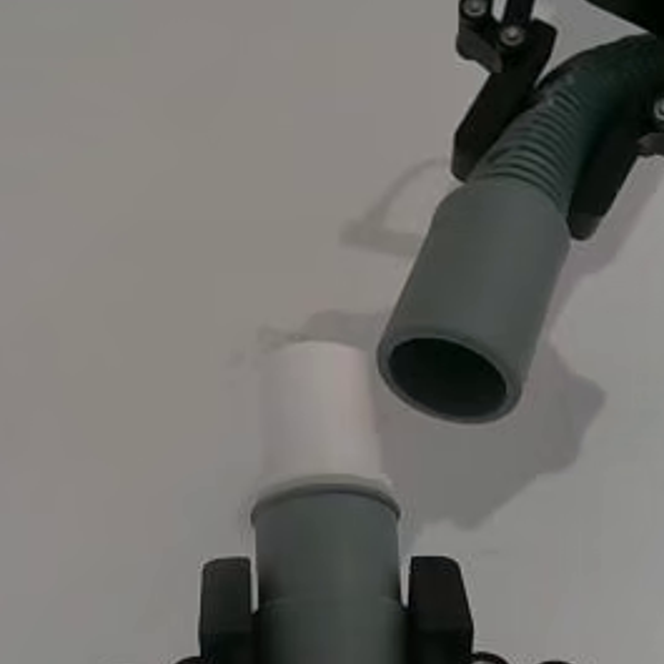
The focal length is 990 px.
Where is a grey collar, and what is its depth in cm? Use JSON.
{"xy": [324, 597], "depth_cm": 15.7}
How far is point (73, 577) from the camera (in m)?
0.308
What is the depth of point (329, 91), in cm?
40.2
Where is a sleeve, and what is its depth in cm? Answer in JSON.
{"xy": [457, 326], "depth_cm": 17.4}
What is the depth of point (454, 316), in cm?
17.6
